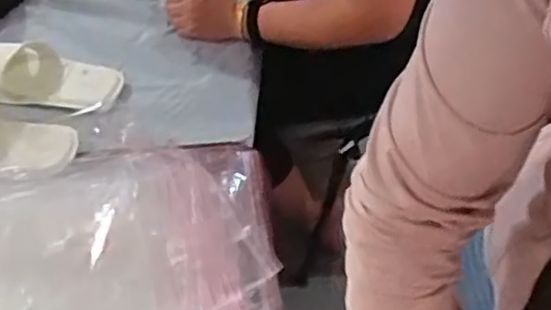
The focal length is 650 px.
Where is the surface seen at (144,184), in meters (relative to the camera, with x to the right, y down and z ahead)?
(-0.147, 0.033, 0.717)

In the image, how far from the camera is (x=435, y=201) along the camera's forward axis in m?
0.392

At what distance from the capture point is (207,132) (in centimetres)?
86.7

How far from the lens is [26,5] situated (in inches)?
40.19

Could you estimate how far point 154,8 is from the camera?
3.336 feet

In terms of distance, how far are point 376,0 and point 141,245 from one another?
0.433m

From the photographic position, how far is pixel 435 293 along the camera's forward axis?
422 mm

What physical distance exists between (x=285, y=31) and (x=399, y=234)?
546 mm

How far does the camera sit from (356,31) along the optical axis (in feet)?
2.866

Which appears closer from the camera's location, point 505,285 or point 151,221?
point 505,285

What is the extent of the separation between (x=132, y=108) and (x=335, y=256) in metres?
0.621

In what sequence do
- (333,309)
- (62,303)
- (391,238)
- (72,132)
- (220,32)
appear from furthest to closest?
(333,309) → (220,32) → (72,132) → (62,303) → (391,238)

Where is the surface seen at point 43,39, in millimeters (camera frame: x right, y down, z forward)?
(-364, -180, 975)

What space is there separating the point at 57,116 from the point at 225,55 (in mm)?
256

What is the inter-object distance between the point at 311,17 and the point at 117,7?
1.111 feet

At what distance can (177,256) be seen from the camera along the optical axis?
689mm

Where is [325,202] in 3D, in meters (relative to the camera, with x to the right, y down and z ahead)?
(0.089, 0.085, 1.183)

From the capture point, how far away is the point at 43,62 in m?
0.940

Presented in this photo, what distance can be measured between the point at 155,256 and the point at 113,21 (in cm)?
46.5

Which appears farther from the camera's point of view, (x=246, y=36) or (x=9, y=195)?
(x=246, y=36)

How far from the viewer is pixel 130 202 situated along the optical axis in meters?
0.709

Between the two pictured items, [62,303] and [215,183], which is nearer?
[62,303]

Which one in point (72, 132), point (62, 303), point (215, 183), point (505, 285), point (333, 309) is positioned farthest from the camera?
point (333, 309)
